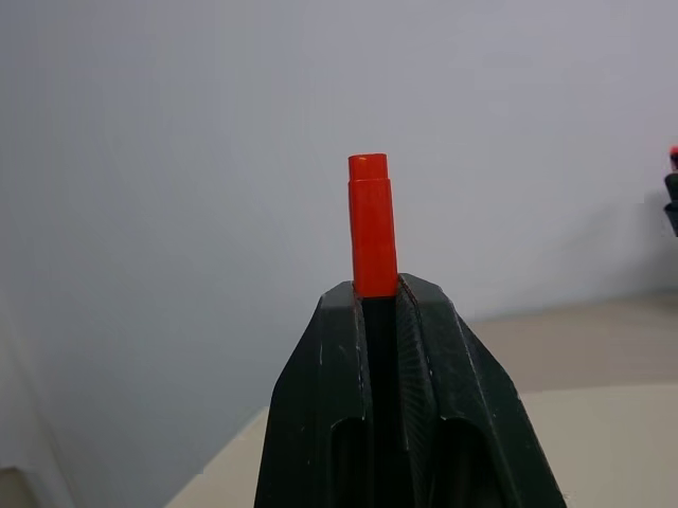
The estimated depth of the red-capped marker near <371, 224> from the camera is 3.8 inches.
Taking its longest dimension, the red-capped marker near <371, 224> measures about 1.3 inches.
